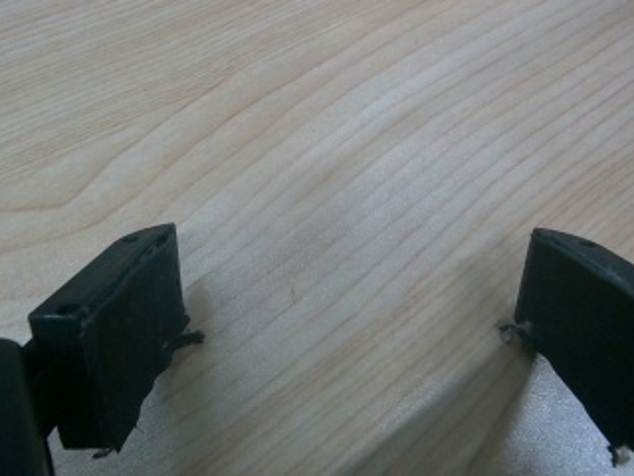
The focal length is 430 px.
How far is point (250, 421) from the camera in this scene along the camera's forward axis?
0.304 feet

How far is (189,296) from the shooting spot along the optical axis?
105mm

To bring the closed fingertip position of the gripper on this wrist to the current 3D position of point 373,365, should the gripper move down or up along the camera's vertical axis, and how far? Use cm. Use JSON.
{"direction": "down", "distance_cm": 2.2}

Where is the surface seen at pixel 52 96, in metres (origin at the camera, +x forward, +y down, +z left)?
(0.134, -0.045, 0.084)

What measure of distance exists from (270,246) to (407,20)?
98 mm

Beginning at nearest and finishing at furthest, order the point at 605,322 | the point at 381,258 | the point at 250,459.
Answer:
the point at 605,322, the point at 250,459, the point at 381,258

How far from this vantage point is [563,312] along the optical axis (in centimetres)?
7.8

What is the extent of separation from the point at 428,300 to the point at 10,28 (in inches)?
6.53

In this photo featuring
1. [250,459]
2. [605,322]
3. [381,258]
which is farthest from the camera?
[381,258]

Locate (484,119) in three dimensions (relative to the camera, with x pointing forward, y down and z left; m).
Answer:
(0.131, -0.036, -0.051)

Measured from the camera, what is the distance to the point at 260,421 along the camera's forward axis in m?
0.093

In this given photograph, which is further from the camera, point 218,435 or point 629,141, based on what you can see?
point 629,141

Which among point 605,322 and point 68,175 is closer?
point 605,322

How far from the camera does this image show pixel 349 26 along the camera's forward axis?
0.149 metres

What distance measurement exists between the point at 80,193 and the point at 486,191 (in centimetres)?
11.2

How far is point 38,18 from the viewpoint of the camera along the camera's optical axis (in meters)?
0.150

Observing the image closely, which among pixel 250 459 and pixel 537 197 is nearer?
pixel 250 459

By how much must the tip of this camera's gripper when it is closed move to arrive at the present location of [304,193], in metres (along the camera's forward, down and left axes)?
(0.005, -0.020, 0.012)

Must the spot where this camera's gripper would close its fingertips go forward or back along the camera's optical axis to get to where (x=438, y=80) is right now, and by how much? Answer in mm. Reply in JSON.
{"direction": "forward", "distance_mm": 25}

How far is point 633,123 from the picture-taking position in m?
0.131

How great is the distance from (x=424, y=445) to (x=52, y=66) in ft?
0.513

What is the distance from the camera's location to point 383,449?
90mm

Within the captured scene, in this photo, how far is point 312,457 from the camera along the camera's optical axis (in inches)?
3.53

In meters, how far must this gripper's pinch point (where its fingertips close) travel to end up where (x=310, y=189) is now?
0.024

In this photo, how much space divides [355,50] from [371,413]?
113 millimetres

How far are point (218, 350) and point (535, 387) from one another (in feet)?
0.237

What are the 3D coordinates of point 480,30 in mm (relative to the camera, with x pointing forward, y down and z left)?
(149, -72, -57)
